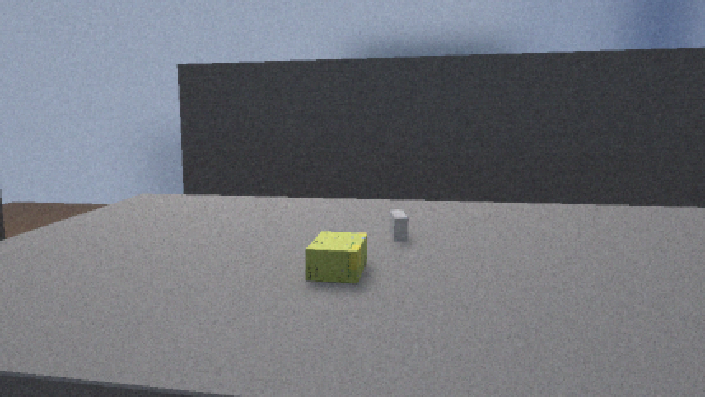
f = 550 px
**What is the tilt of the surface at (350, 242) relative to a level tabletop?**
about 1°

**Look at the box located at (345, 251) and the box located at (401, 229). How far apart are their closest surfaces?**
about 102 mm

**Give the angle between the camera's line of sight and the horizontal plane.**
about 10°

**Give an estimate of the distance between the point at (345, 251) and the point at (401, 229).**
about 186 mm

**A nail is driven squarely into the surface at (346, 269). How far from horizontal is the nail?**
about 0°

